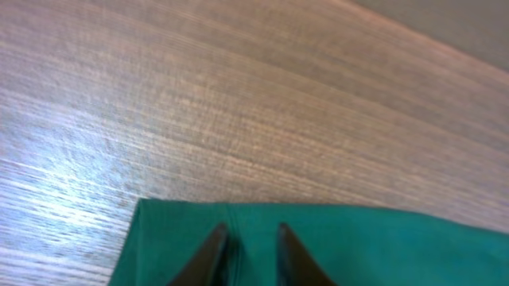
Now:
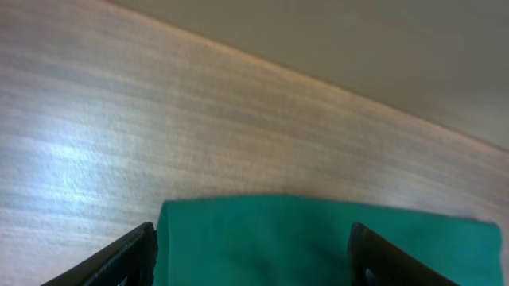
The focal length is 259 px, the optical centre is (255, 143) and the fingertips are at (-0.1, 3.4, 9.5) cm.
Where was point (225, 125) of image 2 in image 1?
[272, 73]
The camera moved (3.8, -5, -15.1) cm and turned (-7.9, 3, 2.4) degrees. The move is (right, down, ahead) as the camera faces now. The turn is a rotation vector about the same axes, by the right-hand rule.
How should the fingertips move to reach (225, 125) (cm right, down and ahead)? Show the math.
Match in image 1: (272, 73)
Lens distortion: small
Without the rotation = (272, 73) rotated by (7.9, -3, -2.4) degrees = (255, 33)
Shift in y = 33 − 125 = -92 px
Pixels from centre = 33 − 143 = -110 px
Depth = (focal length × move down − pixels from centre × move ahead) / shift = (259 × (-5) − (-110) × (-15.1)) / (-92) = (-1295 − 1661) / (-92) = -2956 / (-92) = 32.1 cm
Right of the camera = (x − centre x) × depth / focal length = (225 − 255) × 32.1 / 259 = -3.7 cm
Down from the camera = (y − centre y) × depth / focal length = (125 − 143) × 32.1 / 259 = -2.2 cm
Offset = (right, down, depth) − fingertips = (-3.7, -2.2, 32.1) − (-0.1, 3.4, 9.5) = (-3.6, -5.6, 22.6) cm
Between the fingers? no
